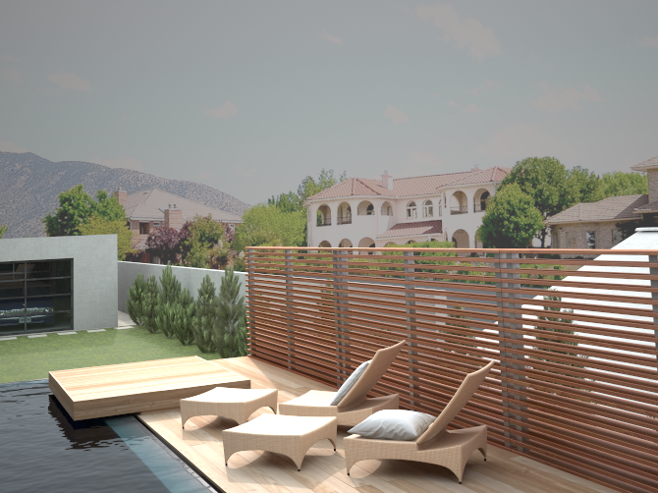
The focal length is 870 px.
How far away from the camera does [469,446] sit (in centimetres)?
708

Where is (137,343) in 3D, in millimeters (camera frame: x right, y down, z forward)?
(-4777, 2362, 22599)

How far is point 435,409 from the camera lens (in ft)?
29.9

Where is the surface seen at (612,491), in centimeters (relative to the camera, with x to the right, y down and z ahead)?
(207, 177, 650)

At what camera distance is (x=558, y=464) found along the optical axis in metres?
7.20

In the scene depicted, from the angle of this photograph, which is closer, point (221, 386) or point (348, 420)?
point (348, 420)

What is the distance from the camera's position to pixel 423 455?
277 inches

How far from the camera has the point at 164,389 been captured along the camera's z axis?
10376 millimetres

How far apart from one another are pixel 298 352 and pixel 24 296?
16.1m

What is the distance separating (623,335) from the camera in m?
6.32

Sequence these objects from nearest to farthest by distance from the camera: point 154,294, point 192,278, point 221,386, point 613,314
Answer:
point 221,386, point 613,314, point 192,278, point 154,294

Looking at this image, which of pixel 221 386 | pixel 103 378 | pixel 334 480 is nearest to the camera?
pixel 334 480

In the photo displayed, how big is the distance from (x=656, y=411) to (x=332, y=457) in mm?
2962

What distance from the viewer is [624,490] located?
6441 mm

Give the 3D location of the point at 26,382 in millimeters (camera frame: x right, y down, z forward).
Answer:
(-4294, 1892, 13033)

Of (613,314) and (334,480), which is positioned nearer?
(334,480)

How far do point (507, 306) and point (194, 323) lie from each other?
1294 cm

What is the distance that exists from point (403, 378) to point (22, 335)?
1927cm

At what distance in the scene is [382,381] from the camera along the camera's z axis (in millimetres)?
9973

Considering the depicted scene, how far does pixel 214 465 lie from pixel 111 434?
1.92 metres

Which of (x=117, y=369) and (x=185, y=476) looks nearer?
(x=185, y=476)

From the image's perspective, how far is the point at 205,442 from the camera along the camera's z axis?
28.7 feet

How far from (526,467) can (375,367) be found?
6.16 ft
